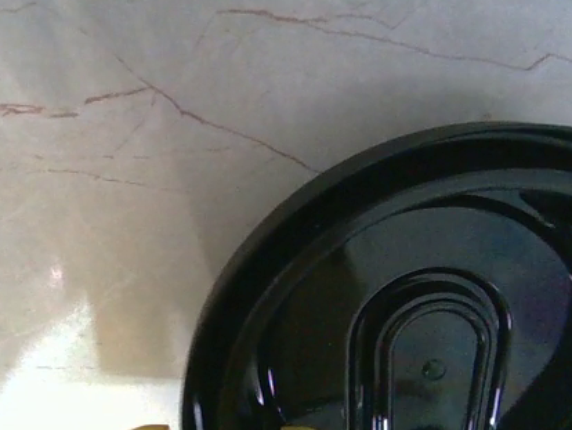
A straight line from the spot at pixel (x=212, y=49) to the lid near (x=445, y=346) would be 0.067 m long.
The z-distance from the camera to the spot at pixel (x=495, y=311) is 0.102 m.
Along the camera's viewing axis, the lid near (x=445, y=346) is 0.102 m out.
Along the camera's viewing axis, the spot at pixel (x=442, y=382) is 0.104 m out.
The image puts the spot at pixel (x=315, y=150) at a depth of 0.090 m.
